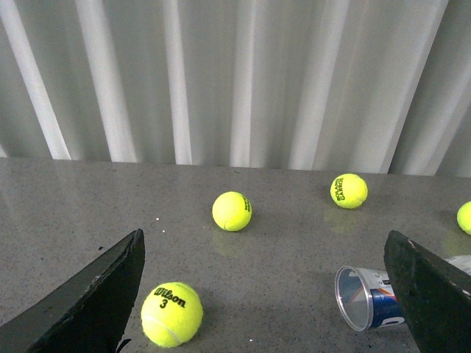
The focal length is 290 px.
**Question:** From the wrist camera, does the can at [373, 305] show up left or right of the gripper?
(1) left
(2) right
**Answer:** 2

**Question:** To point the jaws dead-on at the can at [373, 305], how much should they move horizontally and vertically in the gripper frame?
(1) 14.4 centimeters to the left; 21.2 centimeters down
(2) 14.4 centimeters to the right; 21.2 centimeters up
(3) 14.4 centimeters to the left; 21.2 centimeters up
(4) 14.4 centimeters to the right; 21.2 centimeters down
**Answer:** 4

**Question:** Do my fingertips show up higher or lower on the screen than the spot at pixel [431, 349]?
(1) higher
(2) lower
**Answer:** 1

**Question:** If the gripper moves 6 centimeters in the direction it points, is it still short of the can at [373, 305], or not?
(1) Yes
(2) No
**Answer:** 1

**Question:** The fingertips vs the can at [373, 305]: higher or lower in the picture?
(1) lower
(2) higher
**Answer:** 2

